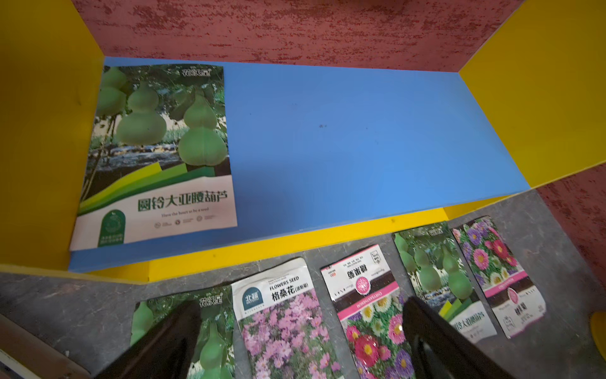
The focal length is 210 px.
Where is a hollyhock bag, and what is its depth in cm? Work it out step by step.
Location: (276, 305)
Edges: (244, 342), (321, 317)
Size in the image = sqrt((321 - 244)**2 + (342 - 317)**2) = 81 px
Real size ~ 10.3 cm
Distance = focal length * real size / size in the image = 210 * 10.3 / 81 = 26.7 cm
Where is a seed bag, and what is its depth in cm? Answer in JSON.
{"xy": [514, 297], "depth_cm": 37.4}
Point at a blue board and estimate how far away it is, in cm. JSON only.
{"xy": [354, 145], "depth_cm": 24.2}
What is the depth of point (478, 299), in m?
0.355
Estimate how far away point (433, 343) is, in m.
0.074
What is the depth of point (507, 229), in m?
0.435
